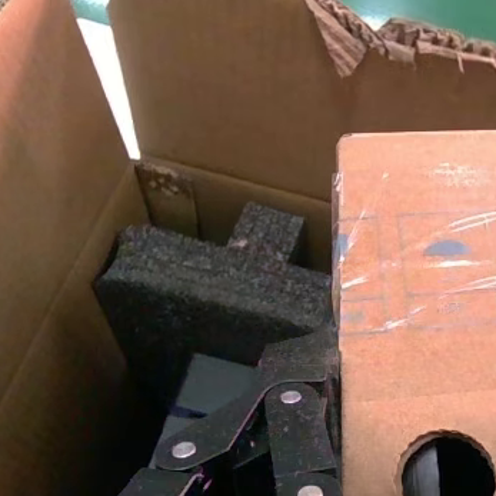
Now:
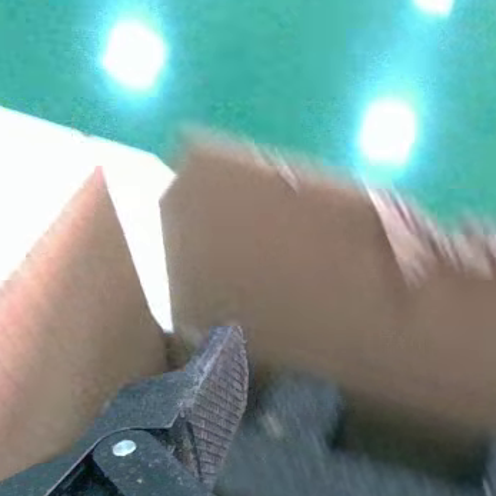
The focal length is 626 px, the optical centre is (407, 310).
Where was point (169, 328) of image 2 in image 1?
[136, 155]
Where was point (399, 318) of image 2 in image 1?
[341, 116]
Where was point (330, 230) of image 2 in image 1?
[265, 24]
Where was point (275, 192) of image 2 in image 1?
out of view
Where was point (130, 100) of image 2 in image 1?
out of view
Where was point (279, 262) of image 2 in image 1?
[224, 66]
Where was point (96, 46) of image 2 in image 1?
out of view
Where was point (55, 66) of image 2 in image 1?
out of view
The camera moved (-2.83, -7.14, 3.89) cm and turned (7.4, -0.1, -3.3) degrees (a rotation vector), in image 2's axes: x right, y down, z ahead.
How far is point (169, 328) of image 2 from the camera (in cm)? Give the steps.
Same point in image 1: (136, 155)
Lens distortion: small
Without the rotation = (136, 155) rotated by (-7.4, 0.1, 3.3) degrees = (151, 224)
Parallax in y = 224 - 328 = -104 px
Pixels from centre = 224 - 310 = -86 px
Depth = (focal length * move down - pixels from centre * move ahead) / parallax = (626 * (-7.14) - (-86) * 3.89) / (-104) = (-4469.64 - (-334.54)) / (-104) = -4135.1 / (-104) = 39.8 cm
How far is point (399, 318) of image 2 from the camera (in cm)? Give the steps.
Same point in image 1: (341, 116)
Lens distortion: small
Without the rotation = (341, 116) rotated by (-7.4, 0.1, 3.3) degrees = (353, 198)
Parallax in y = 198 - 318 = -120 px
Pixels from centre = 198 - 310 = -112 px
Depth = (focal length * move down - pixels from centre * move ahead) / parallax = (626 * (-7.14) - (-112) * 3.89) / (-120) = (-4469.64 - (-435.68)) / (-120) = -4033.96 / (-120) = 33.6 cm
